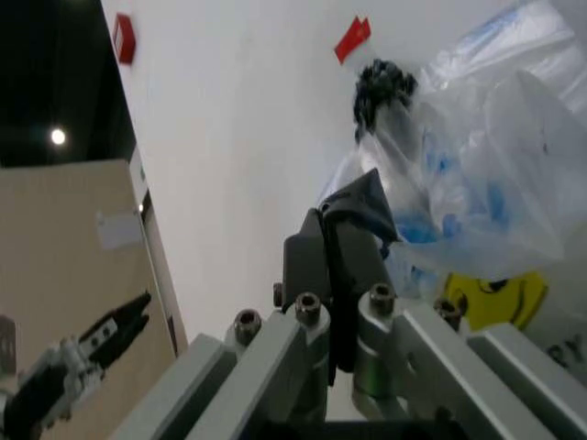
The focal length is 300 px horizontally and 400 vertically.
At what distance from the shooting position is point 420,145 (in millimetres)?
348

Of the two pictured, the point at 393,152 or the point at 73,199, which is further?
the point at 73,199

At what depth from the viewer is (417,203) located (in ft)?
1.158

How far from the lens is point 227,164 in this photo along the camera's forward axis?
683 millimetres

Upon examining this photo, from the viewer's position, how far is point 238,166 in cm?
65.3

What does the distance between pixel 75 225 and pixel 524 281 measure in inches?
101.34

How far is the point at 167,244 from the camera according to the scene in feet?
3.145

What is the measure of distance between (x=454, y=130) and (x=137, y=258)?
2.415 meters

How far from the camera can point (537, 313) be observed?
287 mm

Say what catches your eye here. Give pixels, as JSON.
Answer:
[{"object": "bag", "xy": [477, 183]}]

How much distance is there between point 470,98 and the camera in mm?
311

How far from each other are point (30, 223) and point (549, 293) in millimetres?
2649

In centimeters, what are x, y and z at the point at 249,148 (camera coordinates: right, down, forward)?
(-8.8, -11.7, 62.4)

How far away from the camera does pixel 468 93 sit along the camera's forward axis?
0.312 m

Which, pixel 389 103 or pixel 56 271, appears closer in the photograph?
pixel 389 103

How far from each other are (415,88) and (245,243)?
426 millimetres

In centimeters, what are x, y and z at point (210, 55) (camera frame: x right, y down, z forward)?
(-18.8, -29.4, 69.2)

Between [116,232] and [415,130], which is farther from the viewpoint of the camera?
[116,232]
